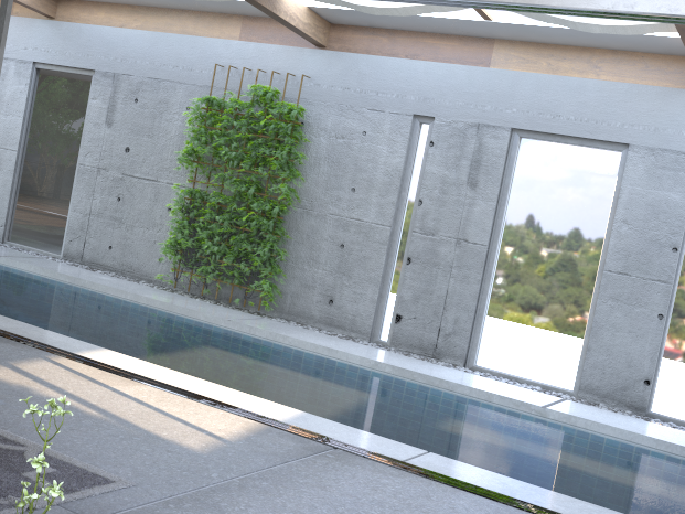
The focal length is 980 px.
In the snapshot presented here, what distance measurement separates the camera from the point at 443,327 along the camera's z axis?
1014 centimetres

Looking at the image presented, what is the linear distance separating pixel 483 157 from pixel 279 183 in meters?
2.43

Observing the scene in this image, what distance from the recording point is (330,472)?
5.38 metres

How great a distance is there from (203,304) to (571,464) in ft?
17.0

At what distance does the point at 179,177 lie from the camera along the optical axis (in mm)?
11774

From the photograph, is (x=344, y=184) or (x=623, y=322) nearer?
(x=623, y=322)

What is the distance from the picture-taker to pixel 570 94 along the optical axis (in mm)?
9615

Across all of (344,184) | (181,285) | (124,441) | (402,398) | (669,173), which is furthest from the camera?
(181,285)

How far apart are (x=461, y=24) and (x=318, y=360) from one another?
3.65m

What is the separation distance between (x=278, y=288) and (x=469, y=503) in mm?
5860

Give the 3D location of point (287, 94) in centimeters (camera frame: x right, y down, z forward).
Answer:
(-63, -185, 1111)

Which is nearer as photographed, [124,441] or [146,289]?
[124,441]

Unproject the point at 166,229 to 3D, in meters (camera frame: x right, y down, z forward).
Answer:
(-2.14, -0.33, 11.83)

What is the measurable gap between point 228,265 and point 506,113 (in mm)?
3683

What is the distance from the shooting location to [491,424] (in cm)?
785

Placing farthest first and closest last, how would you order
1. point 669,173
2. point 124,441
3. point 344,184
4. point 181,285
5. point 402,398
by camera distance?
point 181,285 → point 344,184 → point 669,173 → point 402,398 → point 124,441

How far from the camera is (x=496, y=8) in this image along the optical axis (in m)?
5.65

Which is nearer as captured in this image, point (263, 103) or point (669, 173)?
point (669, 173)

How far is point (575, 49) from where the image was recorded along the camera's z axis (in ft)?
31.9

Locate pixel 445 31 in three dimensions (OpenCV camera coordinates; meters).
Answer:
(1.07, -2.36, 10.25)

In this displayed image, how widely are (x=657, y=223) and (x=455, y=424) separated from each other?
3.09m

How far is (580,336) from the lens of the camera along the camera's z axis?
9561mm

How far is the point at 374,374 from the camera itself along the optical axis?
907cm
